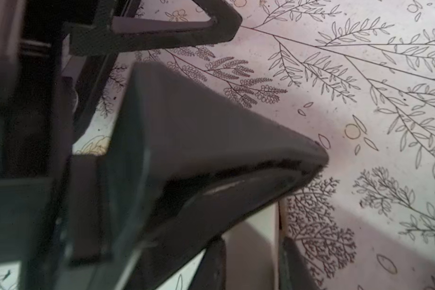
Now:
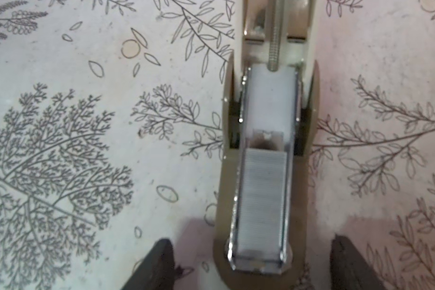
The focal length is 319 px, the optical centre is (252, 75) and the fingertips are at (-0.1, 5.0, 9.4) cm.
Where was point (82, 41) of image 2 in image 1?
[313, 118]
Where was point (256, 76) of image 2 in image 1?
out of view
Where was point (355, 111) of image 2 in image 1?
out of view
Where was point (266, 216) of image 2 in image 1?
out of view
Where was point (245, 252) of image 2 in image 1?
out of view
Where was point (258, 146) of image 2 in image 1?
out of view
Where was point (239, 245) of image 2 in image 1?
out of view
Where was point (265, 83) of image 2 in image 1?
out of view
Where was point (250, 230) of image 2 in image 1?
out of view
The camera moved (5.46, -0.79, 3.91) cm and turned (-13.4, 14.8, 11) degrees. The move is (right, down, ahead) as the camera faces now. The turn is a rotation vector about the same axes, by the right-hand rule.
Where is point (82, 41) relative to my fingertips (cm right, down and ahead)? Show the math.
In image 1: (313, 118)
Lens distortion: small
With the camera's turn undone = (313, 118) rotated by (13.4, -14.8, -11) degrees = (230, 39)
Disparity in x = 230 - 82 = 148 px
Pixels from centre = 230 - 252 = -22 px
Depth = (focal length × move right - pixels from centre × move ahead) / disparity = (319 × 5.46 - (-22) × 3.91) / 148 = (1741.74 - (-86.02)) / 148 = 1827.76 / 148 = 12.3 cm
Right of the camera = (x - centre x) × depth / focal length = (82 - 252) × 12.3 / 319 = -6.6 cm
Down from the camera = (y - centre y) × depth / focal length = (41 - 75) × 12.3 / 319 = -1.3 cm
Offset = (right, down, depth) - fingertips = (-6.6, -1.3, 12.3) - (-0.1, 5.0, 9.4) = (-6.5, -6.3, 2.9) cm
If I closed now, would that point be between the fingertips? no
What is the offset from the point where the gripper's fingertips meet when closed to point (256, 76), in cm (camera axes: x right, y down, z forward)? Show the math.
In image 1: out of view, so can't triangulate
Depth by eye ≈ 9.2 cm
Right of the camera = (x - centre x) × depth / focal length = (256 - 252) × 9.2 / 319 = 0.1 cm
Down from the camera = (y - centre y) × depth / focal length = (76 - 75) × 9.2 / 319 = 0.0 cm
Offset = (right, down, depth) - fingertips = (0.1, 0.0, 9.2) - (-0.1, 5.0, 9.4) = (0.2, -5.0, -0.2) cm
If I closed now, would that point be between the fingertips? no
